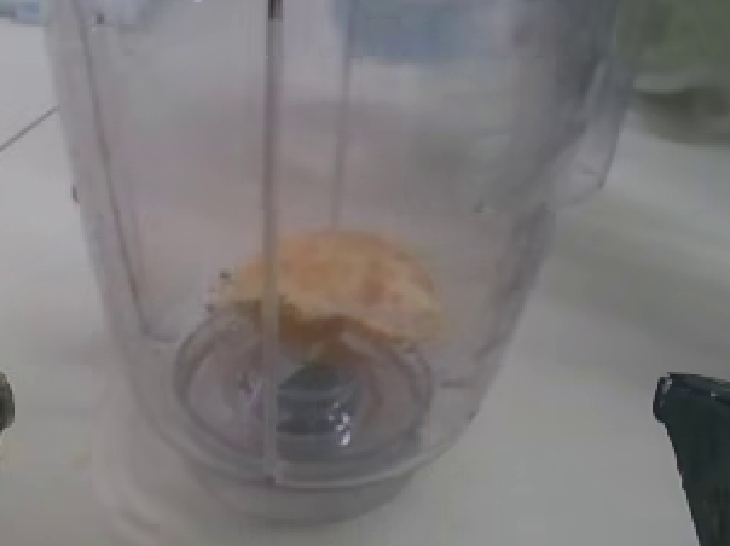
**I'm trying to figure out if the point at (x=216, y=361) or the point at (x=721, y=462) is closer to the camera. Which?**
point at (x=721, y=462)

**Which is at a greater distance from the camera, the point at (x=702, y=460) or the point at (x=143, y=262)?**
point at (x=143, y=262)

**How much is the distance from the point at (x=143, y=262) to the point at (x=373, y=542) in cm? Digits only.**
9.8

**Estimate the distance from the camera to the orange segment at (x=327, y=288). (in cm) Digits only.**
20.0

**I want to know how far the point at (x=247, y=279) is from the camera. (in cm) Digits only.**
20.0

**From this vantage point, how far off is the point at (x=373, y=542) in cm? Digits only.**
24.9

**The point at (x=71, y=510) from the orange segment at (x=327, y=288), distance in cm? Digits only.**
10.4

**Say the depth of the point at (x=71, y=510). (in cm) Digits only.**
24.7

